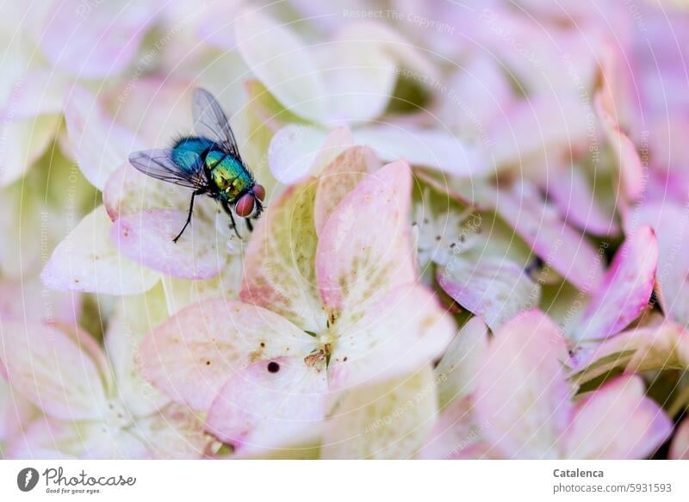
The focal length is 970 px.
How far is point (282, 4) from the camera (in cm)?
7.8
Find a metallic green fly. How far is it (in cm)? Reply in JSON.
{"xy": [207, 164], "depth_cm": 7.7}
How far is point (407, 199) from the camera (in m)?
0.08
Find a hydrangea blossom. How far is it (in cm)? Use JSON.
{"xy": [306, 314], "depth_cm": 7.9}
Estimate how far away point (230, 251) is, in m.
0.08
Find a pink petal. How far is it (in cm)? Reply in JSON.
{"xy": [214, 348], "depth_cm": 7.8}
